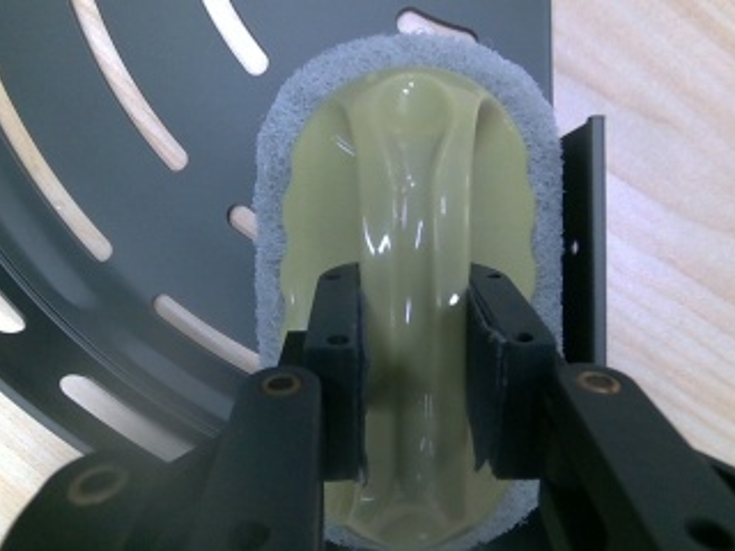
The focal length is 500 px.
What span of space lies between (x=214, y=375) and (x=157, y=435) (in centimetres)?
3.1

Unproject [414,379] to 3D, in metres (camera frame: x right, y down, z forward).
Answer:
(0.009, 0.019, 0.092)

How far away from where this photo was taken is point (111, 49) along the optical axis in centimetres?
16.0

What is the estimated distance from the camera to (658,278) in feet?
0.526

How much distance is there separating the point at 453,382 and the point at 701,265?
11.5 centimetres

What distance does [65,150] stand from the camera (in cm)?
16.5

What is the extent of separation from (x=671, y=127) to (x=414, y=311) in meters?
0.118

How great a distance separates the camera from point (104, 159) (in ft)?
0.540

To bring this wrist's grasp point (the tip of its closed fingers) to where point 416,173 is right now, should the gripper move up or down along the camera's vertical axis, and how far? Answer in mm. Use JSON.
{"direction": "up", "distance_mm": 26}

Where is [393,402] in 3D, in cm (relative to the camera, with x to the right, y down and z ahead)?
(0.5, 2.4, 9.2)

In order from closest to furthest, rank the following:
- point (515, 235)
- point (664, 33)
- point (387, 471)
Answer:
point (387, 471)
point (515, 235)
point (664, 33)

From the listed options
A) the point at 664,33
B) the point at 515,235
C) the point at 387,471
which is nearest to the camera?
the point at 387,471

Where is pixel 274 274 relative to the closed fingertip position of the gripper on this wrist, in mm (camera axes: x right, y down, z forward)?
(-33, -7, 22)

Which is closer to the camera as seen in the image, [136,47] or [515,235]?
[515,235]

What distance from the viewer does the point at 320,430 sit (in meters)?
0.063

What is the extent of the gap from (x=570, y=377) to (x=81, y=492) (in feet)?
0.211

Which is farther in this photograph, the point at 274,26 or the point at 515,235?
the point at 274,26

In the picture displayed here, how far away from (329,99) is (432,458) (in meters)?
0.080

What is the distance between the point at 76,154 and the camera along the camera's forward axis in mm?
165

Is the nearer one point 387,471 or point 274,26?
point 387,471

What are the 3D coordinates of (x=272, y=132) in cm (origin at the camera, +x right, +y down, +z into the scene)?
(-2.4, -3.7, 12.7)

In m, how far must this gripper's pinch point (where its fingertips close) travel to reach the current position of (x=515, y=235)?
0.031

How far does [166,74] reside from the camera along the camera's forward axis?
6.32 inches

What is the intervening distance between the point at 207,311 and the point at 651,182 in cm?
15.0

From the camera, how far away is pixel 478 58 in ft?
0.401

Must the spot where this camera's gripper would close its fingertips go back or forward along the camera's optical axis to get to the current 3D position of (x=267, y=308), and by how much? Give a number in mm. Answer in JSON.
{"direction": "forward", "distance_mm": 27}

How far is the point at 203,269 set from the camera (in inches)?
6.58
